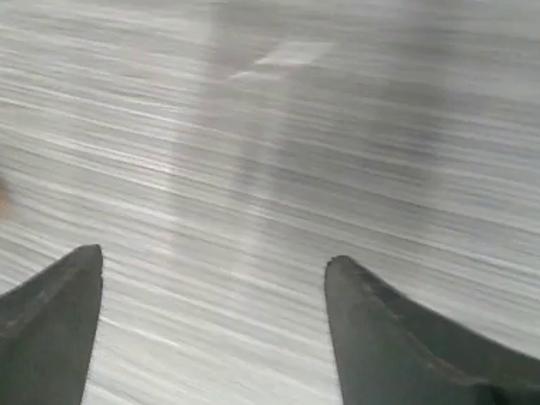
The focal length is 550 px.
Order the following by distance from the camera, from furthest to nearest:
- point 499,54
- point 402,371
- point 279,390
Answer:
point 279,390
point 499,54
point 402,371

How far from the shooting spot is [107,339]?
0.220 metres

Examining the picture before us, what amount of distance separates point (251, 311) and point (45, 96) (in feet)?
0.358

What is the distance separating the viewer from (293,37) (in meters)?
0.164

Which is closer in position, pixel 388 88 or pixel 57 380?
pixel 57 380

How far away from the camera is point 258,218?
0.601 feet

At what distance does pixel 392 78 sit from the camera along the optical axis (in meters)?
0.158

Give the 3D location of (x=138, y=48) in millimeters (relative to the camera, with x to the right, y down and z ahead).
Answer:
(-44, -51, 181)

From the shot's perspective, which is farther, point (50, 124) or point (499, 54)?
point (50, 124)

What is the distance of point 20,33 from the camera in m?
0.195

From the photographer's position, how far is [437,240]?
0.546 ft

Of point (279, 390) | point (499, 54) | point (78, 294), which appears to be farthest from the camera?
point (279, 390)

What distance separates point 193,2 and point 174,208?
69 millimetres

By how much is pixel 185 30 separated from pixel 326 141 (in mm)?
57

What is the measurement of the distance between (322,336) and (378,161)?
6.3cm

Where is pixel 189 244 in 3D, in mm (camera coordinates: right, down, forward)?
(-29, 15, 195)

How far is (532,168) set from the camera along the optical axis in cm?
15.3

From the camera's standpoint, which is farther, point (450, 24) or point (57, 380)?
point (450, 24)

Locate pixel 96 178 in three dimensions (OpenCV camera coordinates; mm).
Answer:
(-65, -9, 200)

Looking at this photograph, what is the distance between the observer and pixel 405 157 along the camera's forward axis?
0.163 metres

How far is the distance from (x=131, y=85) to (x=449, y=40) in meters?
0.101

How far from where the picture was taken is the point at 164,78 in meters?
0.181

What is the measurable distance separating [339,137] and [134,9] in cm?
7.9
